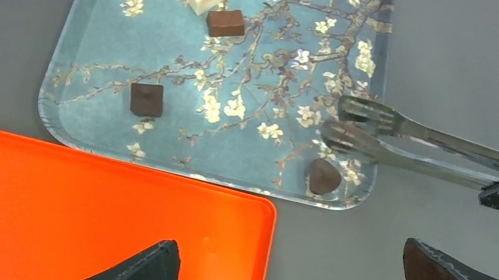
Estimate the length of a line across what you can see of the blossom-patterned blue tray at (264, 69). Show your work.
True span ≈ 32.0 cm
Edge pixels: (53, 54), (382, 86)
Span in the image = √((382 − 53)² + (86 − 54)²) = 331 px
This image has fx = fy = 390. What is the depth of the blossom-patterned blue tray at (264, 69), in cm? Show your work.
Depth = focal length × true span / span in the image = 390 × 32.0 / 331 = 37.7 cm
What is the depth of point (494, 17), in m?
0.508
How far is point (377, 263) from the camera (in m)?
0.383
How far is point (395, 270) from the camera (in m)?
0.386
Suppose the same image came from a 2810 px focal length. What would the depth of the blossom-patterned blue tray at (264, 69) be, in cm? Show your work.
Depth = focal length × true span / span in the image = 2810 × 32.0 / 331 = 271.7 cm
